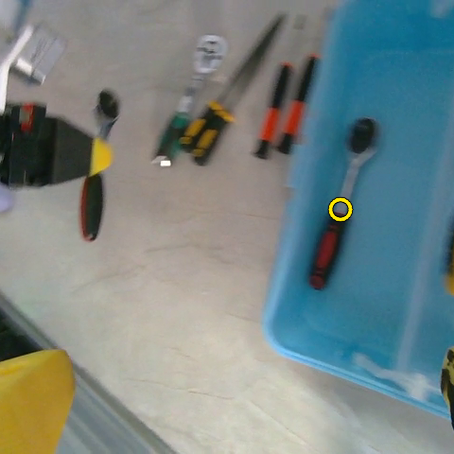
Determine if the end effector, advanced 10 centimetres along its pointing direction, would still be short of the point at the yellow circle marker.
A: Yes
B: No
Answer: A
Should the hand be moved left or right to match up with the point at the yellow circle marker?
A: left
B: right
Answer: B
